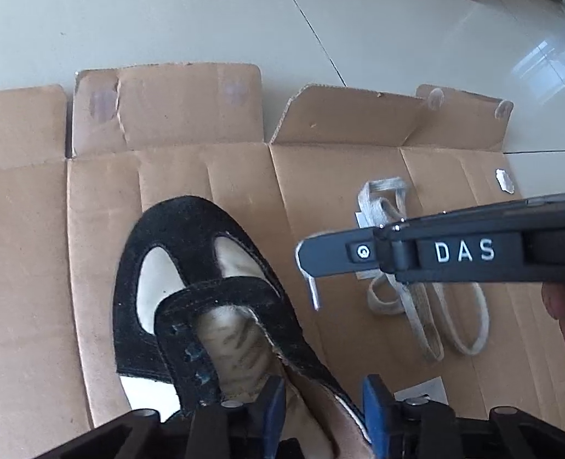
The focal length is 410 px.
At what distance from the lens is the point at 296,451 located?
6.87 inches

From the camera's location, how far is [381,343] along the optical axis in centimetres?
27.4

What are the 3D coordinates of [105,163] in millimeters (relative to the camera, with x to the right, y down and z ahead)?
(-124, -49, 266)

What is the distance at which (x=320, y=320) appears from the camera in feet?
0.878

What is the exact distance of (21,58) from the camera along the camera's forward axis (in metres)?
0.286

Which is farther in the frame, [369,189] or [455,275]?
[369,189]

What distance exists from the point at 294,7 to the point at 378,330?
365 millimetres

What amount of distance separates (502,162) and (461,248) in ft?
1.218

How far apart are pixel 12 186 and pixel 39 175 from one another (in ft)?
0.068

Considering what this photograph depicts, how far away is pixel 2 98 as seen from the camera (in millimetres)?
244

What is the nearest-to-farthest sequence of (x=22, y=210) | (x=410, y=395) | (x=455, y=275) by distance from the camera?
1. (x=455, y=275)
2. (x=22, y=210)
3. (x=410, y=395)

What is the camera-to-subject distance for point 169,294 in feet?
0.634

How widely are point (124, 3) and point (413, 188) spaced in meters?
0.341

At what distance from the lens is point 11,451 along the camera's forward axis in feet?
0.562

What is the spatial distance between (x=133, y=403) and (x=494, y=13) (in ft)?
2.854

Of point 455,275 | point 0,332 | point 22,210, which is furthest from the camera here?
point 22,210

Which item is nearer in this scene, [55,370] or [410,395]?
[55,370]

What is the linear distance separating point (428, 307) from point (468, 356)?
0.054 meters

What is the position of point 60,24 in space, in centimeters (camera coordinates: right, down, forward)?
(-21.6, -20.4, 31.5)

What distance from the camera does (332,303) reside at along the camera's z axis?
276 mm

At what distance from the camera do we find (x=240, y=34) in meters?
0.373

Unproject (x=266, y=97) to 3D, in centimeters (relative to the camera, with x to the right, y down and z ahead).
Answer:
(-1.6, -11.5, 34.4)

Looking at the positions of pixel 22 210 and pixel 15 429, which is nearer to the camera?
pixel 15 429
